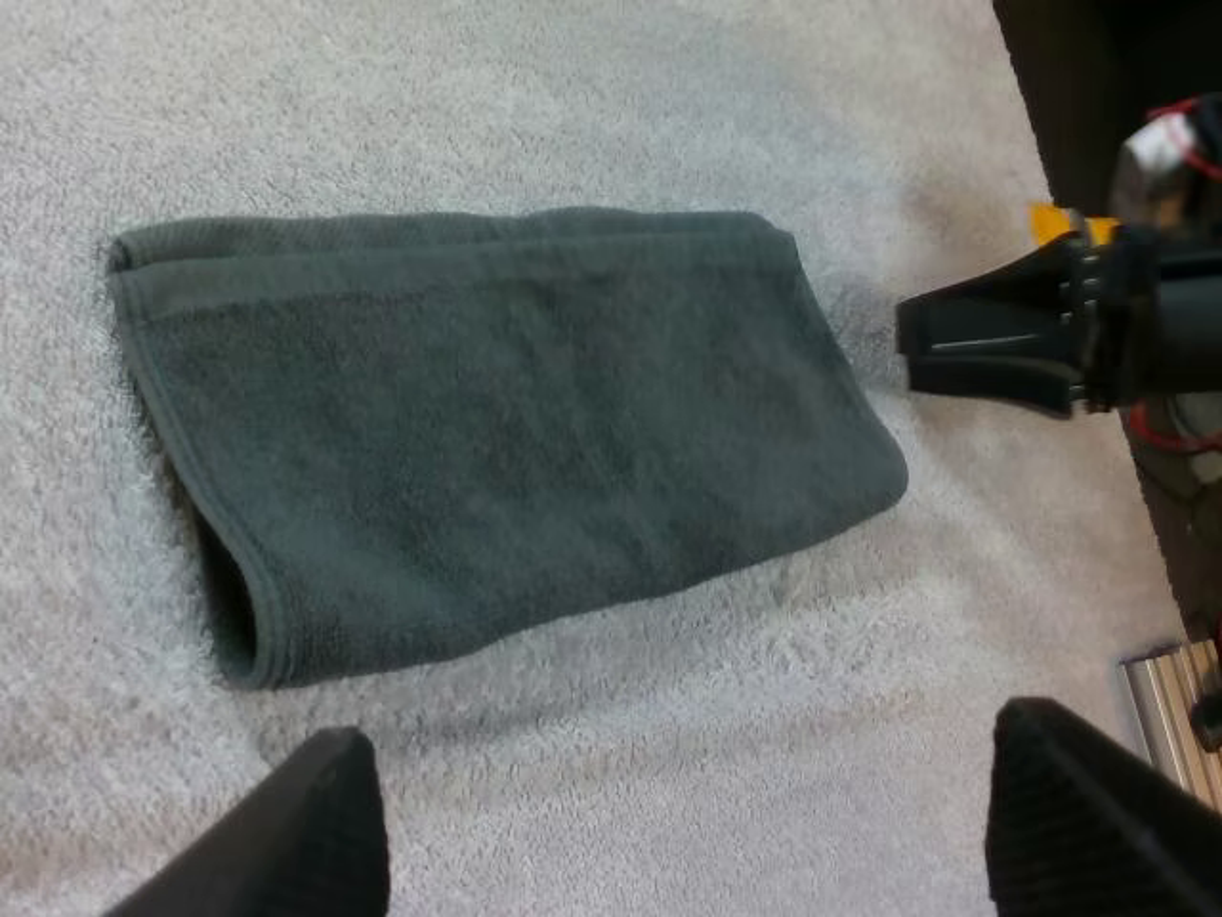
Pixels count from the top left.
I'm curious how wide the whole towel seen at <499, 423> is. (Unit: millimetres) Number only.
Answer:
140
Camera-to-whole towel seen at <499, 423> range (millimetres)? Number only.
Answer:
377
